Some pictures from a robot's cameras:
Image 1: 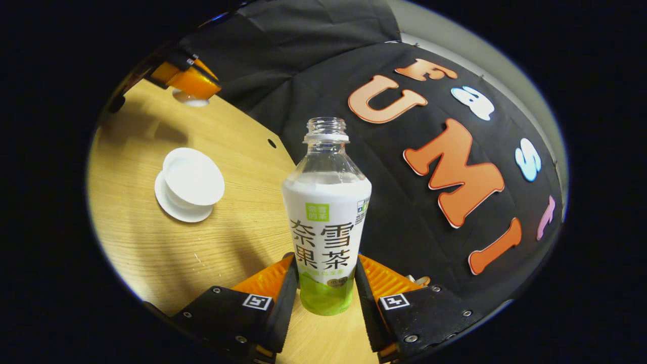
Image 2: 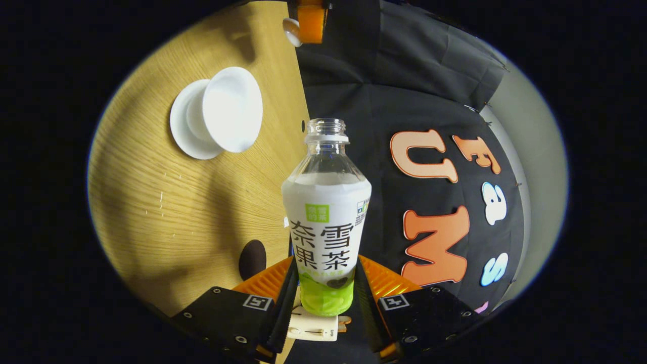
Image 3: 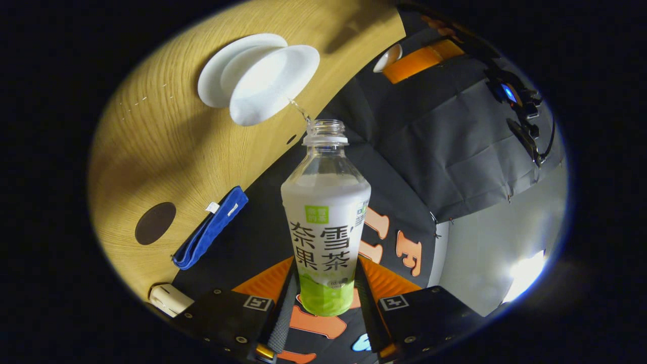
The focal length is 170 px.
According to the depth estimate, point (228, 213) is 43.2 centimeters from the camera.
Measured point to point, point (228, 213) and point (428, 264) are 123.7 centimeters apart.
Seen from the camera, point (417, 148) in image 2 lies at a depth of 56.4 centimeters.
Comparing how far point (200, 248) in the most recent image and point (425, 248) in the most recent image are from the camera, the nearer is point (200, 248) in the most recent image.
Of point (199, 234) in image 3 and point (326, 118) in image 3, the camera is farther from point (326, 118) in image 3.
